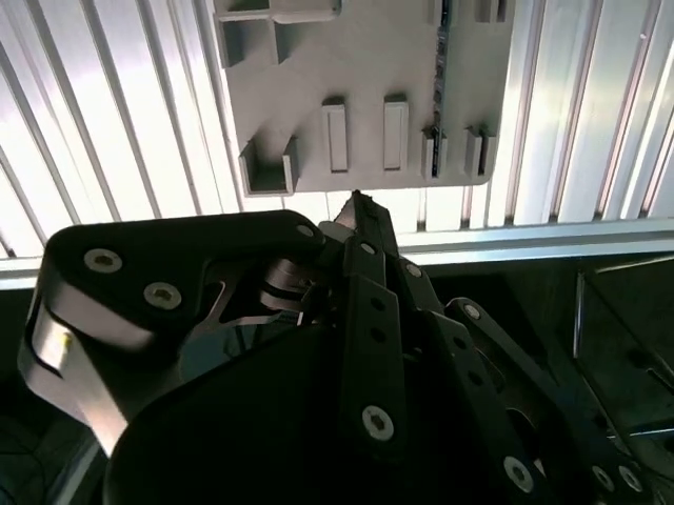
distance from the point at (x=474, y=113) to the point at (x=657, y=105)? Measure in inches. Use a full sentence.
Measured point to point, the point at (x=474, y=113) and the point at (x=657, y=105) are 5.6 in apart.
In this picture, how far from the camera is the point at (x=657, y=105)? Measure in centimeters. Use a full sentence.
The range from the camera to the point at (x=657, y=105) is 32.0 cm.
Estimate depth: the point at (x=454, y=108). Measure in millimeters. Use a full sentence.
The point at (x=454, y=108) sits 320 mm from the camera.
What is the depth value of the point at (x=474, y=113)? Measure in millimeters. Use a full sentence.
Measured from the camera, the point at (x=474, y=113) is 322 mm away.
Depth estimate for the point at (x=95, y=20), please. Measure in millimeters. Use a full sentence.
The camera sees the point at (x=95, y=20) at a depth of 298 mm.
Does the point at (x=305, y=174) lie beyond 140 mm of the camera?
yes
